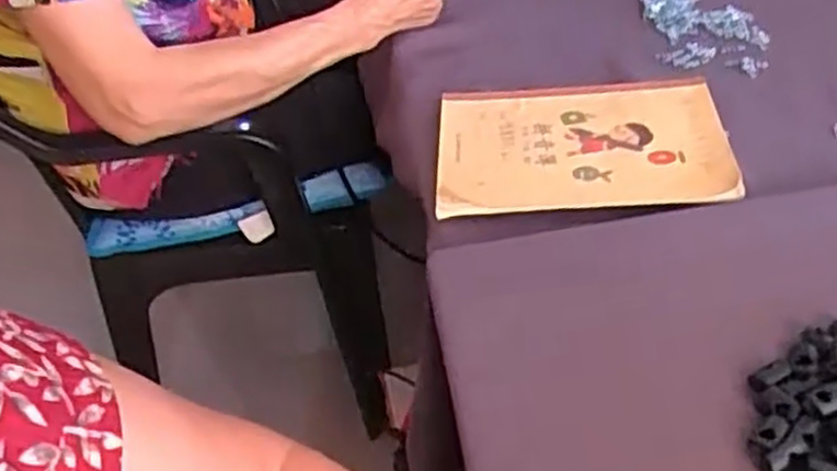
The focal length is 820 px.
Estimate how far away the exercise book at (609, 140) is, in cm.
61.6
